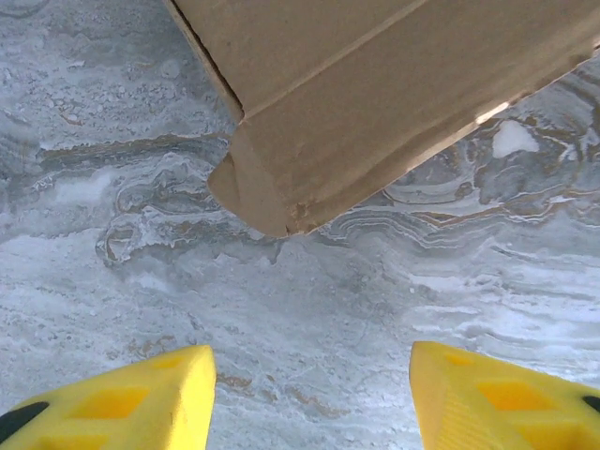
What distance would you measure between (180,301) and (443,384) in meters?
0.160

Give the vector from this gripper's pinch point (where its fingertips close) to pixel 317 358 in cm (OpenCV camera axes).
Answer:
(0.5, 3.5, 10.2)

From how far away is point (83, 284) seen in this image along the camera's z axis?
205mm

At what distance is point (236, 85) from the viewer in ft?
0.405

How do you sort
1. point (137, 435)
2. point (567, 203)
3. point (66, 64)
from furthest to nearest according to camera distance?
point (66, 64) > point (567, 203) > point (137, 435)

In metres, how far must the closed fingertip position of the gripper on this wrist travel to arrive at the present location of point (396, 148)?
0.069

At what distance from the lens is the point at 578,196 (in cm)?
17.9

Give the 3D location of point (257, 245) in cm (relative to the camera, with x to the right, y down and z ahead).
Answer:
(-2.5, 1.0, 19.4)

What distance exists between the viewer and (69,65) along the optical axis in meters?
0.200

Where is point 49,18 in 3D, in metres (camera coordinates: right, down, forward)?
(-0.140, -0.114, 0.199)

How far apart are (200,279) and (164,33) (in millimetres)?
133

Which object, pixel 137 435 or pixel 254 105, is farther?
pixel 254 105

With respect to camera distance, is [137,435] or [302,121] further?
[302,121]

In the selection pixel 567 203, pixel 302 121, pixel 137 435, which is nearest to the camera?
pixel 137 435

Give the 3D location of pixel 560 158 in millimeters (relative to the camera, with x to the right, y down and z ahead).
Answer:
(125, -33, 179)

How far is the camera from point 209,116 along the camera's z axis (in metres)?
0.194

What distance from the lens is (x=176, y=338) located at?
7.93 inches

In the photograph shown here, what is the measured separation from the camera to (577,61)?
0.112 meters

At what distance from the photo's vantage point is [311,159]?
0.390 ft

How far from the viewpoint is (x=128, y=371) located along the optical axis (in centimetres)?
7.5

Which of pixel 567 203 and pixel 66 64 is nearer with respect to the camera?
pixel 567 203

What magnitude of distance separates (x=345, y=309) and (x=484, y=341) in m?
0.072

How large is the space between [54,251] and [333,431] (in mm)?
184

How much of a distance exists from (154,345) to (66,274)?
0.065 m

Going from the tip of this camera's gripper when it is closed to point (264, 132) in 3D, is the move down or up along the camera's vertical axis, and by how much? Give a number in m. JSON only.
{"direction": "up", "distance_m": 0.066}

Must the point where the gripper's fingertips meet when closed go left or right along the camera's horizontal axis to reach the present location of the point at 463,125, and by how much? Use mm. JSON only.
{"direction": "right", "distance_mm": 48}

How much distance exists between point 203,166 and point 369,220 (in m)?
0.092
